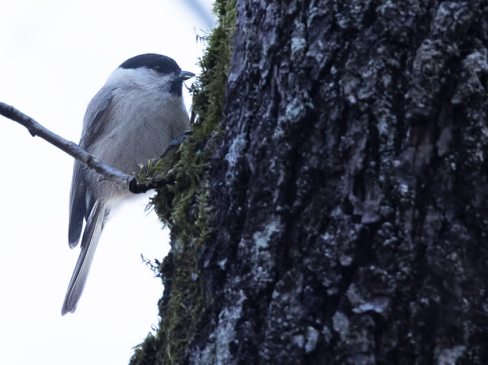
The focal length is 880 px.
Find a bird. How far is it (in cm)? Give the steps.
Pixel: (122, 146)
Edge pixels: (62, 314), (162, 56)
Size in pixels = √((162 - 62)² + (314 - 56)²) = 277 px
Physical size ≈ 11.5 cm
Distance from the camera = focal length × physical size / size in pixels = 880 × 11.5 / 277 = 36.5 cm
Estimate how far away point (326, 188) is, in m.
0.204
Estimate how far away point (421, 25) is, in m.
0.203
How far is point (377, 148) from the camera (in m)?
0.202
